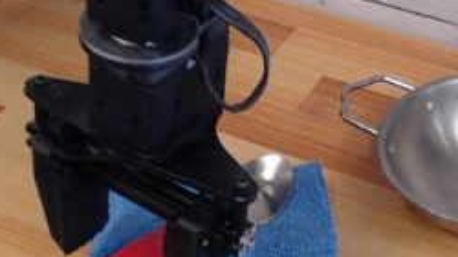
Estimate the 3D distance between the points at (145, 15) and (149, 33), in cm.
0.6
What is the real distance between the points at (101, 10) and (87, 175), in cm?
8.3
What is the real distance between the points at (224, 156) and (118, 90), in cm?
4.5
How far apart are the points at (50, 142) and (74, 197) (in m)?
0.027
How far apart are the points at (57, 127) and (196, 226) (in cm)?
7.1
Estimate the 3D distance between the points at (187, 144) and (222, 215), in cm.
2.8
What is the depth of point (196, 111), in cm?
40.0
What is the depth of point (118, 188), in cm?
41.5
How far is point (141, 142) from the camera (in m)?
0.382
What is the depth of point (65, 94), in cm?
41.2
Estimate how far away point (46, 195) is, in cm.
42.8
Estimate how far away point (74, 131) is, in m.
0.419
